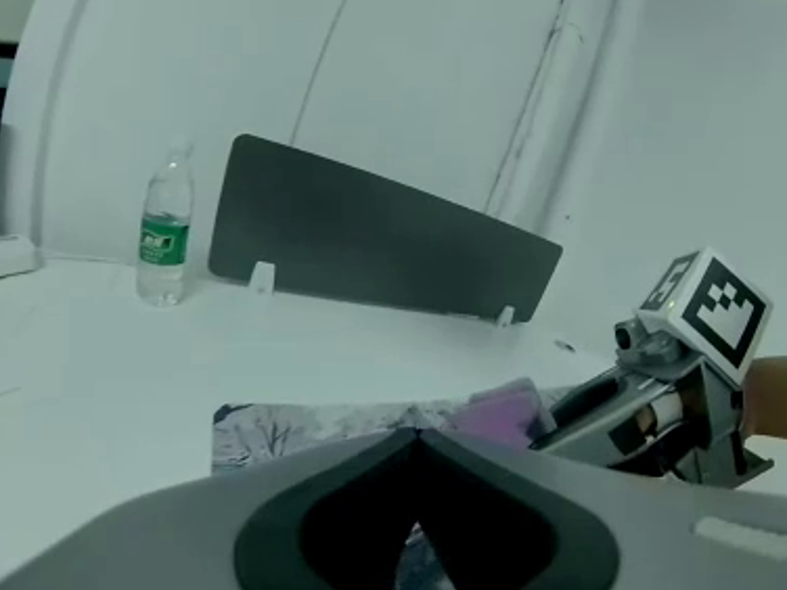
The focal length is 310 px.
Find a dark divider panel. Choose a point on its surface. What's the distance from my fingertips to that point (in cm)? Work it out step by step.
Where the fingertips would meet: at (435, 425), depth ≈ 11.0 cm
Dark divider panel: at (377, 256), depth ≈ 59.6 cm
Ahead = object depth − fingertip depth = 59.6 − 11.0 = 48.6 cm
Right of the fingertips ≈ -7.7 cm
Down from the fingertips ≈ -10.0 cm
Distance = √(ahead² + right² + down²) = √(48.6² + (-7.7)² + (-10.0)²) = 50.2 cm
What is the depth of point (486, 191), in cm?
80.2
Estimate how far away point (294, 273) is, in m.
0.541
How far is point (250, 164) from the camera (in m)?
0.437
